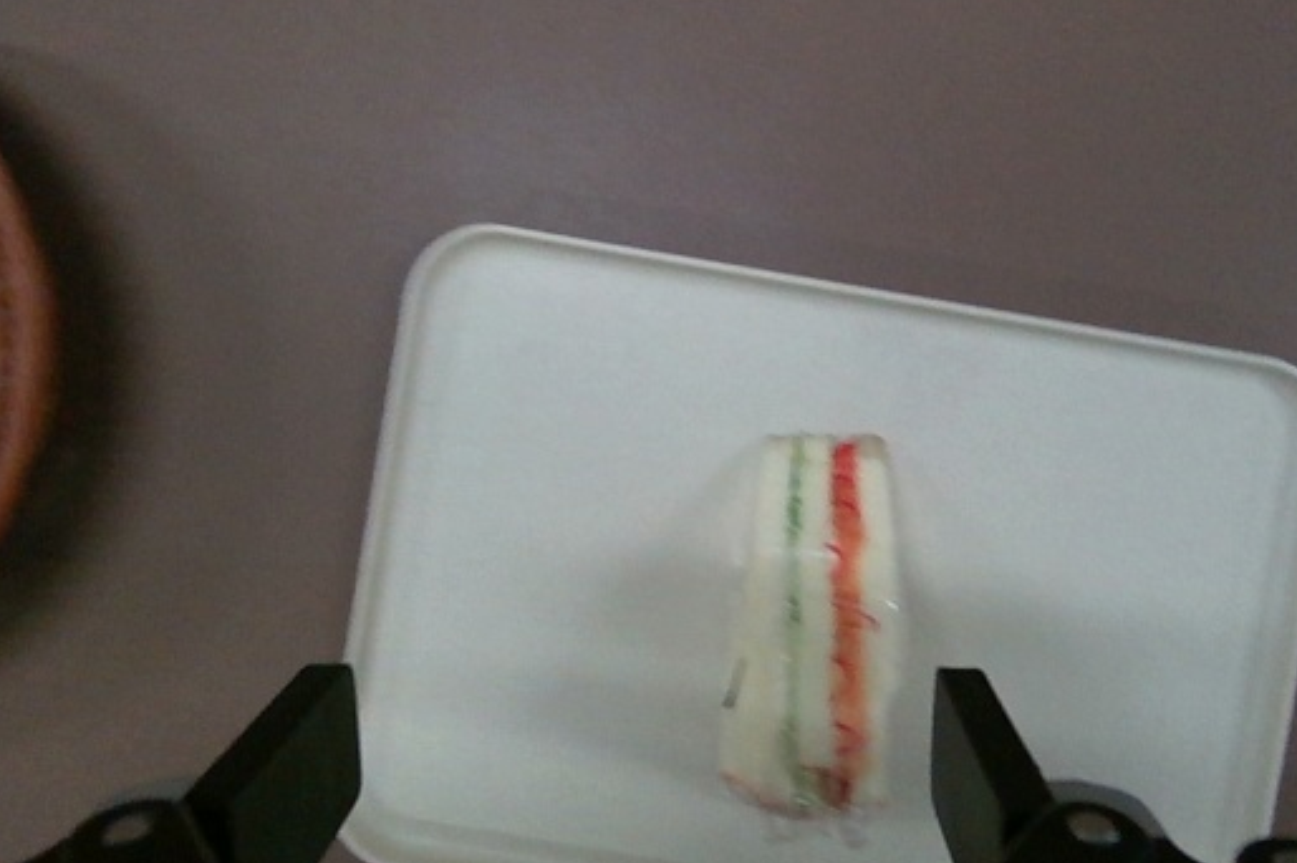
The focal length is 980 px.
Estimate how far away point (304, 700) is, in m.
0.133
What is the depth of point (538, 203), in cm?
40.2
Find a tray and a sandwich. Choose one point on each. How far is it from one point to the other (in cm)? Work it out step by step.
Tray: at (543, 382), depth ~ 40.0 cm
Sandwich: at (813, 622), depth ~ 33.2 cm
Difference across the image ~ 13.1 cm
Depth difference = 40.0 - 33.2 = 6.8 cm
Straight-line distance = sqrt(difference across the image**2 + depth difference**2) = sqrt(13.1**2 + 6.8**2) = 14.8 cm
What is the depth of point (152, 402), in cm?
40.1
